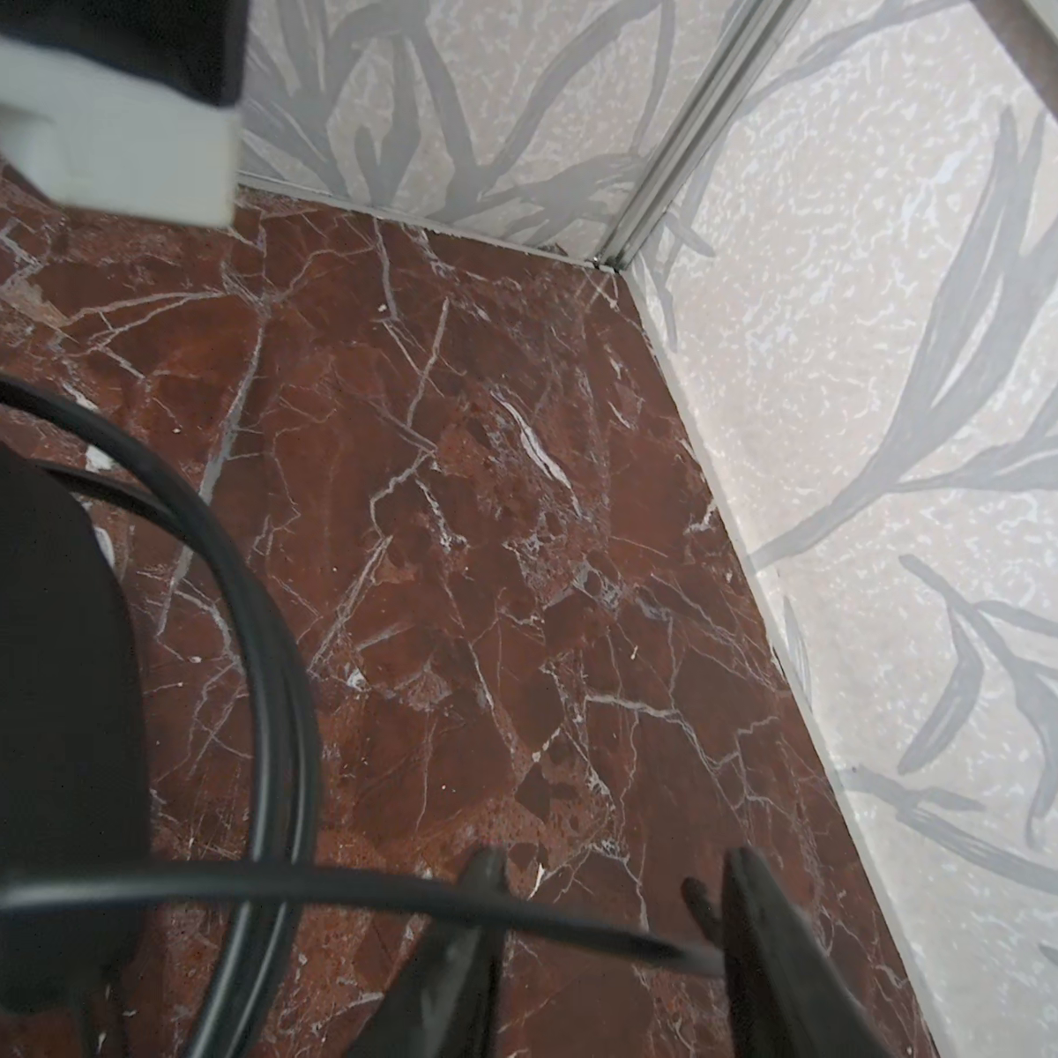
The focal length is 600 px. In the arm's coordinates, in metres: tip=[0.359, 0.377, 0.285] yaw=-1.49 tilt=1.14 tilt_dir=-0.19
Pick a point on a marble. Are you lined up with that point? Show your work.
Marble: pixel (403, 394)
Where the gripper would land if lowered vertically: (312, 941)
Error right in the picture ≈ -0.023 m, after correcting for the viewing angle (in raw pixels, the point is right of the landing spot)
Error up in the picture ≈ 0.327 m
Picture right, in the arm's axes = (cos(yaw), sin(yaw)) = (cos(-1.49), sin(-1.49)) = (0.081, -0.997)
Picture up, in the arm's axes = (-sin(yaw), cos(yaw)) = (0.997, 0.081)
Move = error right · picture right + error up · picture up = -0.023 · (0.081, -0.997) + 0.327 · (0.997, 0.081) = (0.324, 0.049) m
New position = tip + move = (0.359, 0.377) + (0.324, 0.049) = (0.683, 0.426) m
Distance to move = √(0.324² + 0.049²) = 0.328 m
Lined up (within 0.02 m)? 0.328 ≥ 0.02, so no
